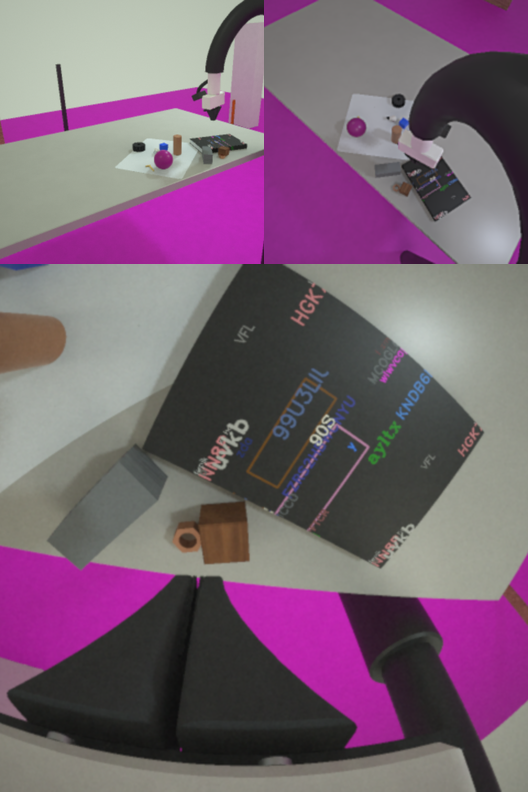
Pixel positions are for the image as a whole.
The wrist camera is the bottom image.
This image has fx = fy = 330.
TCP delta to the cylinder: 0.09 meters to the left, 0.08 meters up, 0.06 meters forward
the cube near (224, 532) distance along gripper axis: 0.10 meters
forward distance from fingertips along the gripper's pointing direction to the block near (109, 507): 0.09 meters
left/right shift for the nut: 0.03 meters to the left
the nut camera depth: 0.23 meters
